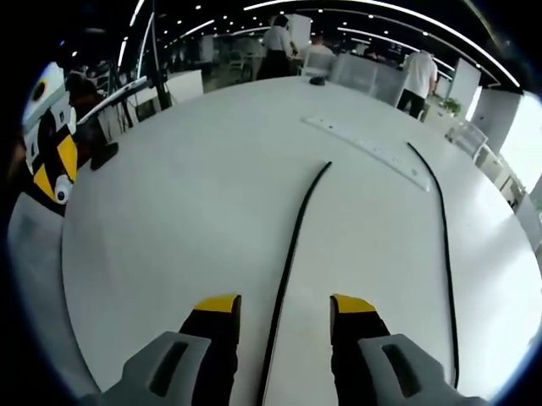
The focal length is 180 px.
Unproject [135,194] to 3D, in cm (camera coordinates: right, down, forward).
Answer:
(-22.3, -2.4, 21.7)

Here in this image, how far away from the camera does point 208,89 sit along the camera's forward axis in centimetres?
314.2

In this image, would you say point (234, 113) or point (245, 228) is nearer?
point (245, 228)

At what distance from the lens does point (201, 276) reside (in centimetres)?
15.5

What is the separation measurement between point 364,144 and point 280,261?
0.985 feet

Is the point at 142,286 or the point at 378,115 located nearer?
the point at 142,286

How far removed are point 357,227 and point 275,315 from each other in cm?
13.4

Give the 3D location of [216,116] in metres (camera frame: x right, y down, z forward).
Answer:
(-0.153, -0.234, 0.384)

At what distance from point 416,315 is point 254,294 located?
176 mm

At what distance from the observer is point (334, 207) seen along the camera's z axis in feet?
0.70

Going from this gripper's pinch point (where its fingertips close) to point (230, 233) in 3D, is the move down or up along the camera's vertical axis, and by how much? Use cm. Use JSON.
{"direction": "up", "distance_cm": 3.8}

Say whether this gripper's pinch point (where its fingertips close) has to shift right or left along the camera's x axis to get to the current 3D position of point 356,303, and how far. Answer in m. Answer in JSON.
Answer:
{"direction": "right", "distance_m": 0.040}

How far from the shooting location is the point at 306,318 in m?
0.14

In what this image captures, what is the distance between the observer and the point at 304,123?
361mm

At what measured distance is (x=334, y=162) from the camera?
0.27 metres

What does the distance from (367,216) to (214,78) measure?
511.9 centimetres

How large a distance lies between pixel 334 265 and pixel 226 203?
14.1 centimetres

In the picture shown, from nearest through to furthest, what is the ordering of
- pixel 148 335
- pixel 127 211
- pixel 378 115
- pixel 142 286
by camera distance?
1. pixel 148 335
2. pixel 142 286
3. pixel 127 211
4. pixel 378 115

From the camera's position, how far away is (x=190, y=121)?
14.70 inches

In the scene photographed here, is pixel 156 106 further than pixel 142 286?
Yes

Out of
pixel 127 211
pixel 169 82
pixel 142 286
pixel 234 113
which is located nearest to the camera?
pixel 142 286

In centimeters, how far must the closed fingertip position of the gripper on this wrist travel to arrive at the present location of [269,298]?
2.9

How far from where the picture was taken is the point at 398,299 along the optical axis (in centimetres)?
14.1

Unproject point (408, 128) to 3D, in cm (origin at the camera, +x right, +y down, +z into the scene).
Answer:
(45.3, -28.7, 45.5)

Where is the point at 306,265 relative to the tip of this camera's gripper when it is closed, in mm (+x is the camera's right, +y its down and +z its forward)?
(23, -9, 42)

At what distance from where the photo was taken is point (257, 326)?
0.426ft

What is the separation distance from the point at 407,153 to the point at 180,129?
535mm
